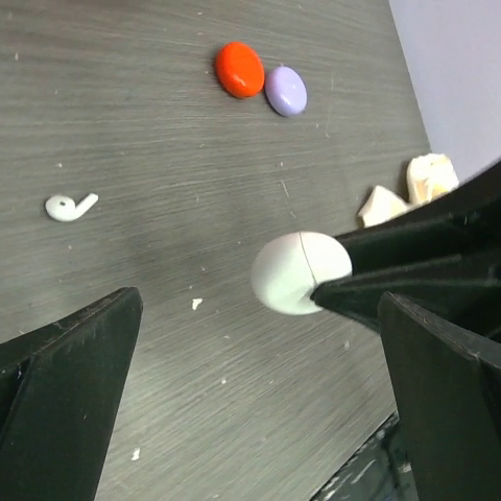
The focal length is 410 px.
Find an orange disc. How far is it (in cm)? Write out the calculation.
Pixel: (239, 68)
Opposite edges: (227, 44), (252, 95)
Apparent span = √((252 − 227)² + (95 − 44)²) = 57 px
Actual span ≈ 4.7 cm
Depth = focal length × actual span ÷ apparent span = 410 × 4.7 ÷ 57 = 33.8 cm
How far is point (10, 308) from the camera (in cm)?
22.3
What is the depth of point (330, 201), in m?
0.44
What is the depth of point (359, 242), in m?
0.20
